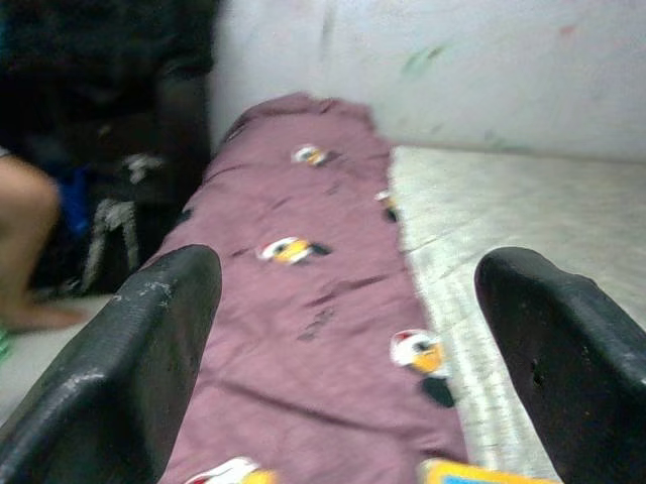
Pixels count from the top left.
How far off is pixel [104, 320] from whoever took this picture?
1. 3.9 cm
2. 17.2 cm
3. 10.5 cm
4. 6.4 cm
4
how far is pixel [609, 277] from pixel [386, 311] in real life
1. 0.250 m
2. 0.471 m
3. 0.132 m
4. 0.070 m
2
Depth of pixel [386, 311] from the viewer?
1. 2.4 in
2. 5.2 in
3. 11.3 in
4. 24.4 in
4
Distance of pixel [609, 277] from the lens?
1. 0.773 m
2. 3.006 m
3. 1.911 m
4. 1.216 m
1
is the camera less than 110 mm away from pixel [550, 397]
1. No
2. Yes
2
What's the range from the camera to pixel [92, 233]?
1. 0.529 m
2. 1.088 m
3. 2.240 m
2
